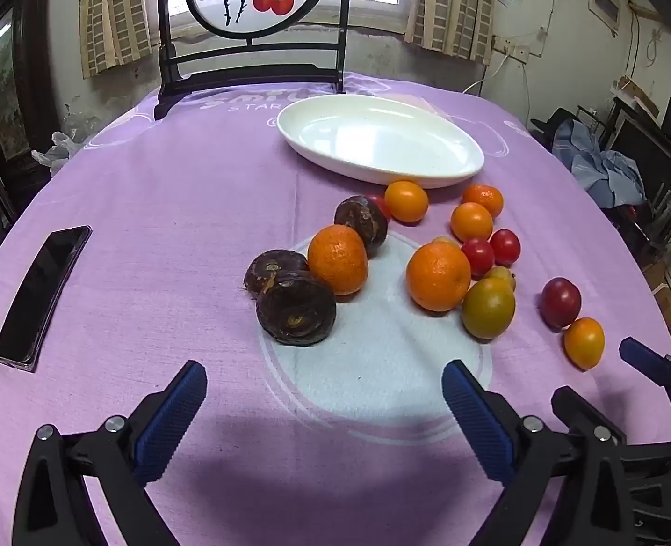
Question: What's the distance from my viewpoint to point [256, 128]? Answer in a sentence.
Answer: Point [256, 128] appears at a camera distance of 348 mm.

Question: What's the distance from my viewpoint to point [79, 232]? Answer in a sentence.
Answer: Point [79, 232] appears at a camera distance of 203 mm.

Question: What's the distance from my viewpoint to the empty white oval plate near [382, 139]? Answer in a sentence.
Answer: The empty white oval plate near [382, 139] appears at a camera distance of 346 mm.

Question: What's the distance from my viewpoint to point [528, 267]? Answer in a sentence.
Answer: Point [528, 267] appears at a camera distance of 227 mm.

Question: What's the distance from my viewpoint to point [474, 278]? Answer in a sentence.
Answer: Point [474, 278] appears at a camera distance of 209 mm.

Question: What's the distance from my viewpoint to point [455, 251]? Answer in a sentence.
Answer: Point [455, 251] appears at a camera distance of 172 mm.

